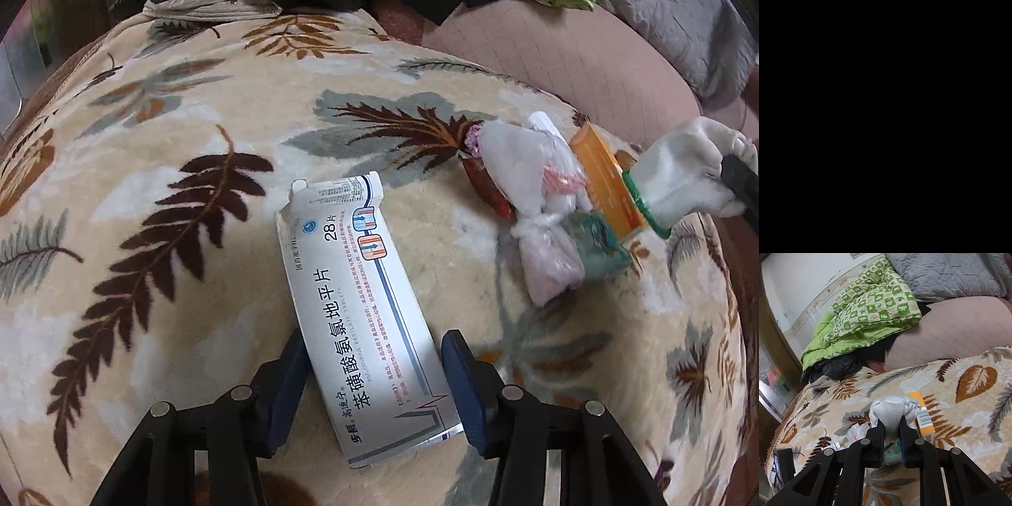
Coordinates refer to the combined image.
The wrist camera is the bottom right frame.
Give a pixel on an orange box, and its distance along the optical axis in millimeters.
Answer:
(922, 418), 197 millimeters

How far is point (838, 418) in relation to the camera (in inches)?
14.25

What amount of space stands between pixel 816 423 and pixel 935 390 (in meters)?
0.43

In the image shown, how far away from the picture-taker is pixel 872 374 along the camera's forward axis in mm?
513

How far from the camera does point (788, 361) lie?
2.938 ft

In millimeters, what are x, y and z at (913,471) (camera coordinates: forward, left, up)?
(163, -49, -163)

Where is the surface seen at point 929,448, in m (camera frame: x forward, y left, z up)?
(0.067, -0.029, -0.046)

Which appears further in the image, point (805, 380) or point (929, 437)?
point (805, 380)

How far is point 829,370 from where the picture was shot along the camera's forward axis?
20.02 inches

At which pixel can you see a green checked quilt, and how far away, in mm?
[868,305], 395 mm

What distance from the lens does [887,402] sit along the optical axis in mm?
119

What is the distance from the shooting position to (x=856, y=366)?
517 millimetres

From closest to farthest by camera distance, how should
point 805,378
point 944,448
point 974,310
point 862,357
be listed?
point 944,448 < point 974,310 < point 862,357 < point 805,378

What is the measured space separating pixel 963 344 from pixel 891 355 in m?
0.28

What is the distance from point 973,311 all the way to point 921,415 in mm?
438

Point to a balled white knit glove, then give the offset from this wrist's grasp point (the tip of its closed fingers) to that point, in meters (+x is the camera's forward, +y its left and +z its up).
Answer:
[892, 410], offset (-0.012, -0.001, 0.015)

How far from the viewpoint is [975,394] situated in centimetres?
22.6

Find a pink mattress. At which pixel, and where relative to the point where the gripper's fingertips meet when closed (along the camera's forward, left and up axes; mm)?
(950, 334), offset (231, -220, 208)

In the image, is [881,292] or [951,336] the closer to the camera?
[951,336]

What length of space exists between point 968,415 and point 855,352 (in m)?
0.48

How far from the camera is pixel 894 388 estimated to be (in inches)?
14.58

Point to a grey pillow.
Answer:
(946,274)
